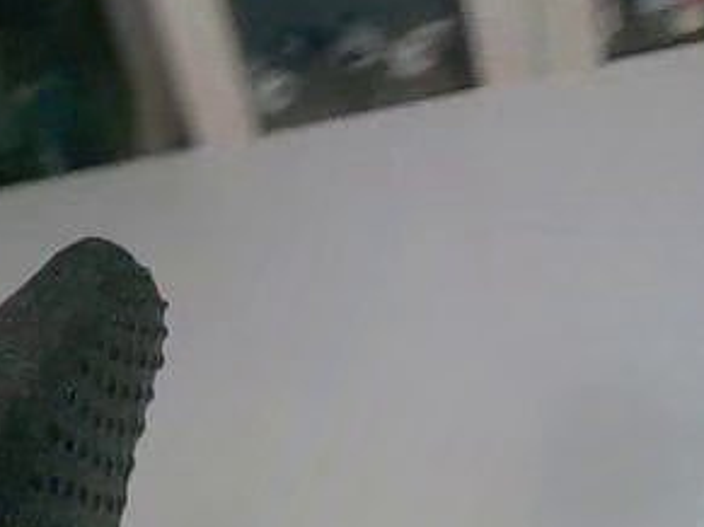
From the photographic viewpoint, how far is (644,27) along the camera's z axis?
0.970 metres

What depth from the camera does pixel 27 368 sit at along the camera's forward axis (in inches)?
2.94

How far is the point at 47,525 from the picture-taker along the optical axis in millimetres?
74

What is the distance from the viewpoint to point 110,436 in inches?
3.46

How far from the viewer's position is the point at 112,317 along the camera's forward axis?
3.55 inches

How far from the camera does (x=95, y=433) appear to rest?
84 mm

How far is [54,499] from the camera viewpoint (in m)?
0.075

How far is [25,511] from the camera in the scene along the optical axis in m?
0.071
